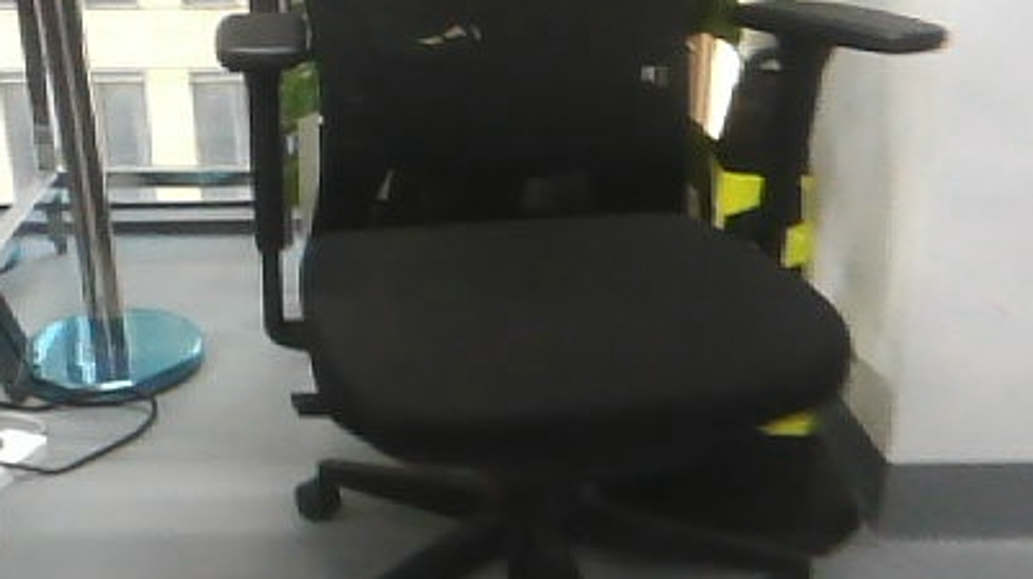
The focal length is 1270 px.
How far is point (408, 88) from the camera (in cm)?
146.9
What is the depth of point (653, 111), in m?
1.474
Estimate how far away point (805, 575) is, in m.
1.565
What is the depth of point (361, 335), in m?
1.164
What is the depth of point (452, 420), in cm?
111.5
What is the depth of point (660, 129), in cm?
148.3
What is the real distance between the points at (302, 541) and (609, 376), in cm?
68.3
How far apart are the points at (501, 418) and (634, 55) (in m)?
0.569
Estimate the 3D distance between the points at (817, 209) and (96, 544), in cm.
109.9
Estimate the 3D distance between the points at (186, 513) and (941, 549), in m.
1.000
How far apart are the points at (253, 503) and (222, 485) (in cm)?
5.1
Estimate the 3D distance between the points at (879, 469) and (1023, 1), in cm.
59.2
